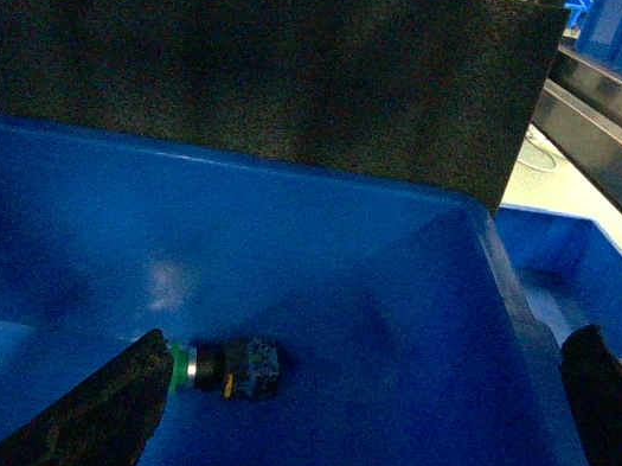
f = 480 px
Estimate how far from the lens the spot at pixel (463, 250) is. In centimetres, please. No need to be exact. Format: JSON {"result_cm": 27}
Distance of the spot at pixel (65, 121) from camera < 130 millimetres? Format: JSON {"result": false}
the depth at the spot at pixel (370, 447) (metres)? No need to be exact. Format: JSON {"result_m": 0.32}
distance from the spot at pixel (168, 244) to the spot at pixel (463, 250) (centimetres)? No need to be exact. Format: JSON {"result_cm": 19}
